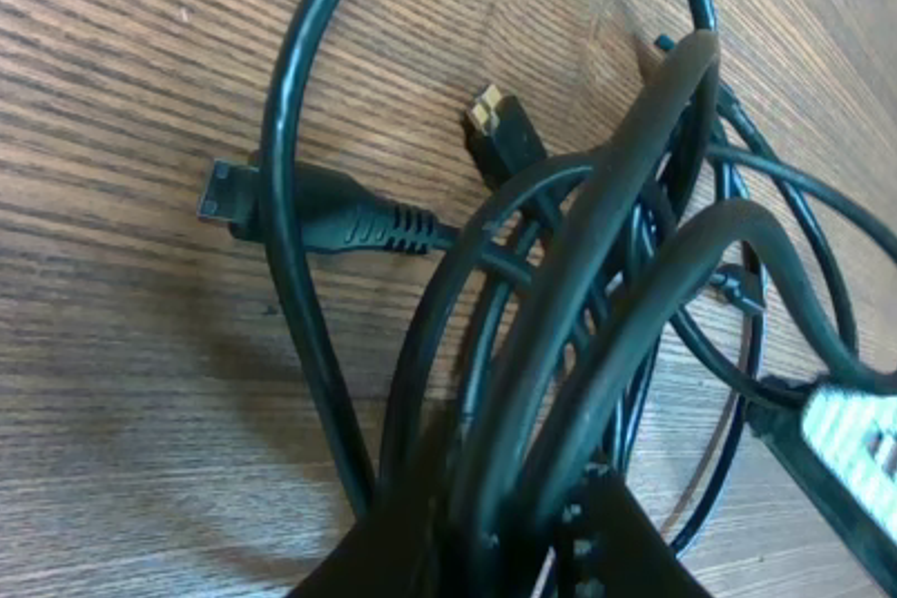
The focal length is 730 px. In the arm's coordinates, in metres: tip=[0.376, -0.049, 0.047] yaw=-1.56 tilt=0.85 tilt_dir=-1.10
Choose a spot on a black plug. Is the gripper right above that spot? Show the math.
Black plug: pixel (351, 219)
Spot straight below the gripper: (307, 362)
Gap right in the image ≈ 0.011 m
Gap up in the image ≈ 0.025 m
Image right, in the arm's axes = (cos(yaw), sin(yaw)) = (cos(-1.56), sin(-1.56)) = (0.011, -1.000)
Image up, in the arm's axes = (-sin(yaw), cos(yaw)) = (1.000, 0.011)
Move = gap right * image right + gap up * image up = 0.011 * (0.011, -1.000) + 0.025 * (1.000, 0.011) = (0.025, -0.011) m
Target = tip + move = (0.376, -0.049) + (0.025, -0.011) = (0.401, -0.060) m
Length of the move = sqrt(0.025^2 + (-0.011)^2) = 0.027 m
Lined up (within 0.02 m)? 0.027 >= 0.02, so no
